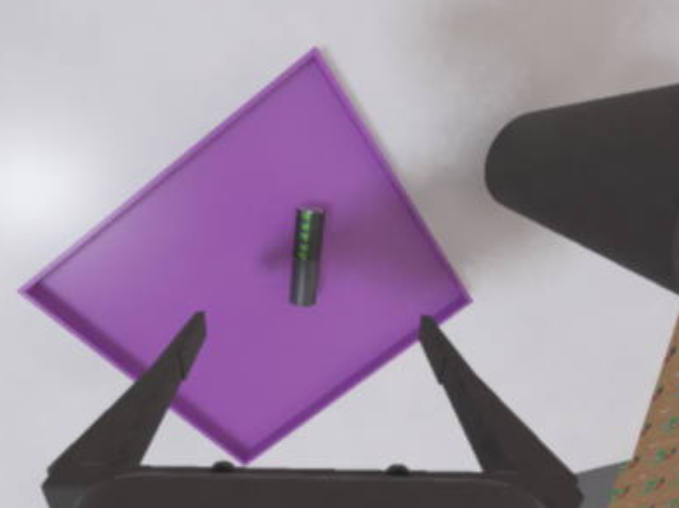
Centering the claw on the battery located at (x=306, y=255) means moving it 0.3 cm to the left and 1.2 cm up.
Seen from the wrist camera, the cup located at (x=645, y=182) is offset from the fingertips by 10.0 cm to the right.
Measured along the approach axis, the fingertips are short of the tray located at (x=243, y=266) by 5.1 cm.
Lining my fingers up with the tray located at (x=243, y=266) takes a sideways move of 3.6 cm to the left.
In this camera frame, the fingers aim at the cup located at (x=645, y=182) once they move up.
